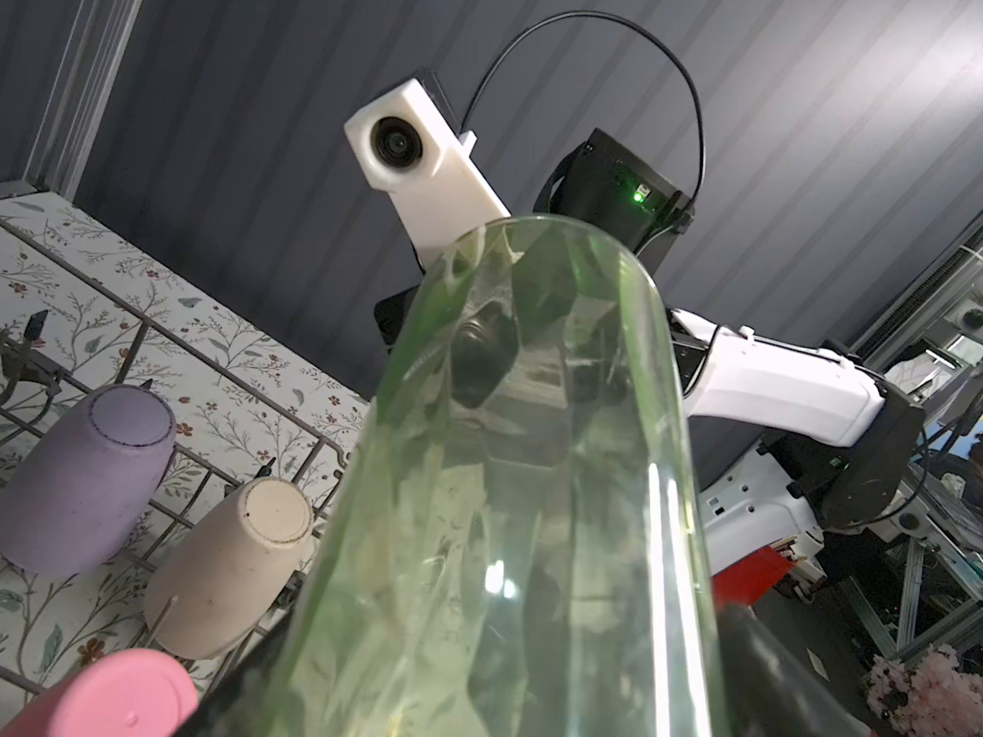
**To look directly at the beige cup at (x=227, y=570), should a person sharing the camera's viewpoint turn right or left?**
left

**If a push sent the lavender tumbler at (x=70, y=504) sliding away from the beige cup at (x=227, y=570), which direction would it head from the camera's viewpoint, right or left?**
left

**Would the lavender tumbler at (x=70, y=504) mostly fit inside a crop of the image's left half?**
yes

